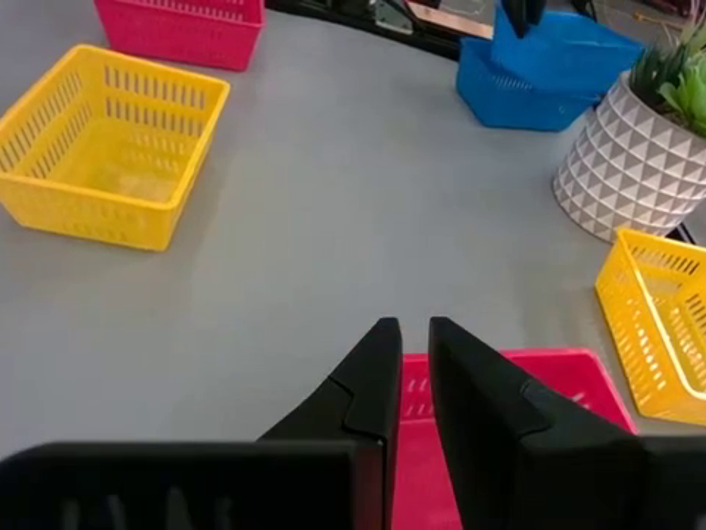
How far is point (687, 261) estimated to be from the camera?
0.38 m

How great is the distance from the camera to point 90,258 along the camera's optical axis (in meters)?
0.31

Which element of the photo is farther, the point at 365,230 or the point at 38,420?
the point at 365,230

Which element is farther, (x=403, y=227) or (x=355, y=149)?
(x=355, y=149)

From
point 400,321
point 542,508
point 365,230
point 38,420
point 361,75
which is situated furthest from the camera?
point 361,75

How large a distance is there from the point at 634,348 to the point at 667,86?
214 mm

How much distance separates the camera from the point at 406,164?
0.46 m

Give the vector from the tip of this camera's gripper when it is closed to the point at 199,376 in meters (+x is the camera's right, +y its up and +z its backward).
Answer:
(-0.102, -0.044, -0.166)

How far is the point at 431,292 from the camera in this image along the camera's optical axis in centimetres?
35.6

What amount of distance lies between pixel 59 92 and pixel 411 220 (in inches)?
10.64

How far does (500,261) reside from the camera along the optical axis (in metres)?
0.40

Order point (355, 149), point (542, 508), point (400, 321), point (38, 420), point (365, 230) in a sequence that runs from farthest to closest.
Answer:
point (355, 149), point (365, 230), point (400, 321), point (38, 420), point (542, 508)

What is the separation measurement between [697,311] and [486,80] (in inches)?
12.30

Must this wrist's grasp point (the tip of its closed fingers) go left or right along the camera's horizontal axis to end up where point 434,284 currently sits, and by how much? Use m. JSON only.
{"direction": "right", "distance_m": 0.046}

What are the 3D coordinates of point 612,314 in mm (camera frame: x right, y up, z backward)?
(207, -39, -371)

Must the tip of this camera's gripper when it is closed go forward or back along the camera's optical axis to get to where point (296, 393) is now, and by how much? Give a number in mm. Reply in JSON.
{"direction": "forward", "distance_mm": 172}

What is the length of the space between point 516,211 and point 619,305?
0.13 meters

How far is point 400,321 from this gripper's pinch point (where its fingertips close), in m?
0.23

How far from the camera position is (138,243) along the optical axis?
312mm

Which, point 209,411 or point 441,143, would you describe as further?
point 441,143

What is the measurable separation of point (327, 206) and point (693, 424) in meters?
0.32

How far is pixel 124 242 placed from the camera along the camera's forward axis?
313 mm

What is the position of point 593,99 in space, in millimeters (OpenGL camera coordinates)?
(277, 191, -535)

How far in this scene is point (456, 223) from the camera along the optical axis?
0.42 m

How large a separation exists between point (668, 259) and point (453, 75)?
34.9cm

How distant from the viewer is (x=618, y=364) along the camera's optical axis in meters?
0.35

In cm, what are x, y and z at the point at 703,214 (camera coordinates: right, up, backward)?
(159.6, 23.1, -208.4)
